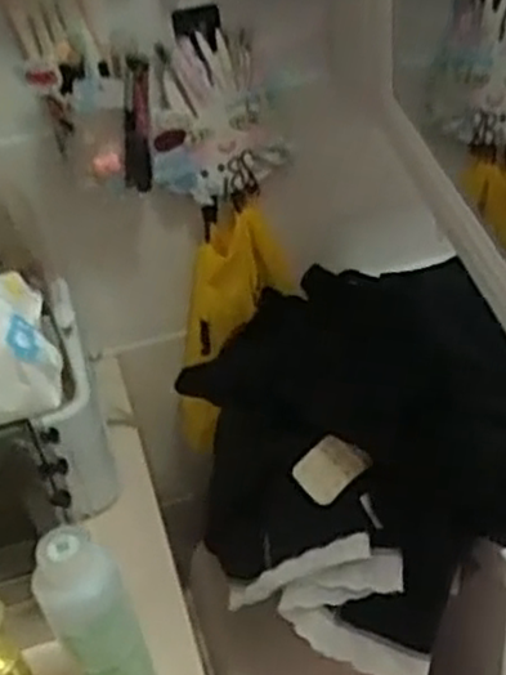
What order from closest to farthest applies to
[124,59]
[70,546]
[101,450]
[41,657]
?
[70,546] < [41,657] < [124,59] < [101,450]

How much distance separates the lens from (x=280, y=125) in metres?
0.994

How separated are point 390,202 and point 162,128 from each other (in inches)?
11.06

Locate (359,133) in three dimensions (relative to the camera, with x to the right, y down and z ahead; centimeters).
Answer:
(11.6, -22.0, 98.7)

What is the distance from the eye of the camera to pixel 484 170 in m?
1.017

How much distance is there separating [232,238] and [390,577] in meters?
0.414

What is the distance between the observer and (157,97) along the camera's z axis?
95.1 centimetres

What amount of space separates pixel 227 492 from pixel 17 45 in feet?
1.674

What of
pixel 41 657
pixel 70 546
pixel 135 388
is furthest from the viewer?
pixel 135 388

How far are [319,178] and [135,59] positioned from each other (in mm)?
263

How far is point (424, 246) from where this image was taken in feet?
3.719

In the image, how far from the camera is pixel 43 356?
2.325ft

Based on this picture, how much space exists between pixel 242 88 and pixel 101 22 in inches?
6.17

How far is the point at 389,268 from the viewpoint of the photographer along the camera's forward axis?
3.826 feet

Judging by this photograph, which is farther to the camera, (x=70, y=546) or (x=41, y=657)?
(x=41, y=657)

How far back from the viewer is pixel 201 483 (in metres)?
1.238

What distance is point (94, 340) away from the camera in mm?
1148

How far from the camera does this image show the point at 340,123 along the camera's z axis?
0.979m

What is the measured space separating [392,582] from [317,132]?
481 millimetres

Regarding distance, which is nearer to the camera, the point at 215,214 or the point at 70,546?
the point at 70,546

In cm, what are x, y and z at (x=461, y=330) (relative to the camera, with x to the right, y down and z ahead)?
(21.6, -0.7, 93.0)

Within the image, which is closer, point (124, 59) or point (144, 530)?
point (124, 59)

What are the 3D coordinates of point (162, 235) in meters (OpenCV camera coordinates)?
(-0.100, -0.114, 1.043)
